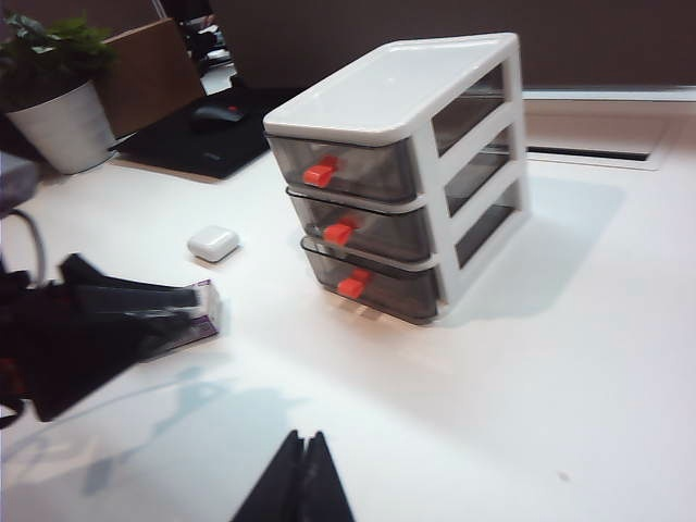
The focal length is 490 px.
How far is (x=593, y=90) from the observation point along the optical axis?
0.615 meters

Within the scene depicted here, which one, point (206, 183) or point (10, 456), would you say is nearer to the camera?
point (10, 456)

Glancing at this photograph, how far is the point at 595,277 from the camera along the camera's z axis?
0.371m

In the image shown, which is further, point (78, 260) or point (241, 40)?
point (241, 40)

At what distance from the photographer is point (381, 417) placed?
1.055 feet

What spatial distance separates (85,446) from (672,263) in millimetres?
453

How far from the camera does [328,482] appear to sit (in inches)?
3.24

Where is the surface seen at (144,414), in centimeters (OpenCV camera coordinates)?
(-16.1, 11.9, 38.0)

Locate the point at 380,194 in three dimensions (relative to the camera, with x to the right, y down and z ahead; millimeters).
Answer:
(17, -43, 325)

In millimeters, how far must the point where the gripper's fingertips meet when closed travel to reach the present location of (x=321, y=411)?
252

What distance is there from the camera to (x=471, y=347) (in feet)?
1.144

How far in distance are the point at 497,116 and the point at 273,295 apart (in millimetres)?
246

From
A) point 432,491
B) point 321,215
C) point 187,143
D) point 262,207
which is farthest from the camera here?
point 187,143

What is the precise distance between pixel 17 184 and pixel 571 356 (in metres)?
0.337

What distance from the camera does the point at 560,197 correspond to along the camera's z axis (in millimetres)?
464

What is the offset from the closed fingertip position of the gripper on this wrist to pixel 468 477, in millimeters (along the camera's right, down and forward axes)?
(72, 84, 180)

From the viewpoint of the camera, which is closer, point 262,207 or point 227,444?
point 227,444

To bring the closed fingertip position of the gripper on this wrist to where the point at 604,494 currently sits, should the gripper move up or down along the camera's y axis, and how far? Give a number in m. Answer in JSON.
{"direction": "down", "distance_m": 0.082}

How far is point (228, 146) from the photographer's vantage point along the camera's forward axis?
75.5cm

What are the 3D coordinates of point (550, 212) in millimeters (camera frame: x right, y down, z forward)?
(178, -42, 450)

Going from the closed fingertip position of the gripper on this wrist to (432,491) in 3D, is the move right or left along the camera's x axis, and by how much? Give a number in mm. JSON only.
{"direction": "right", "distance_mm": 52}

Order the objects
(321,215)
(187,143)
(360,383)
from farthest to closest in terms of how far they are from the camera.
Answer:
1. (187,143)
2. (321,215)
3. (360,383)

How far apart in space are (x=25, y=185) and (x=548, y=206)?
404 mm

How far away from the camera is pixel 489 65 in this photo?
34.7cm

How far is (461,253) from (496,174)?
0.071 metres

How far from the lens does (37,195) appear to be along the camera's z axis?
34.54 inches

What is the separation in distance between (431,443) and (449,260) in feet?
0.424
